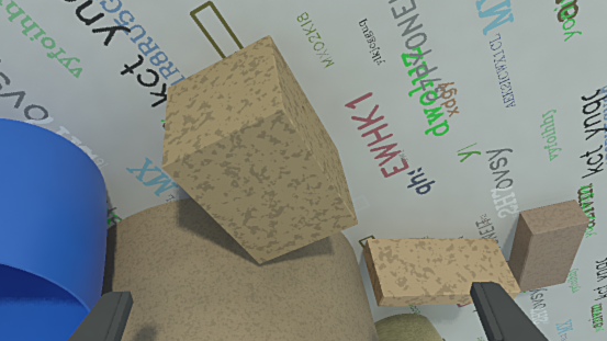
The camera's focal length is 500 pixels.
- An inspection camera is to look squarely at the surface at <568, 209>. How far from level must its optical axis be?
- About 0 degrees
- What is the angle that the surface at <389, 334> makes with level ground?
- About 78 degrees
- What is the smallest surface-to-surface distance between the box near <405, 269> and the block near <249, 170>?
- About 78 mm
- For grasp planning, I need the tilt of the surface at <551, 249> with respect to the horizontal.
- About 0 degrees
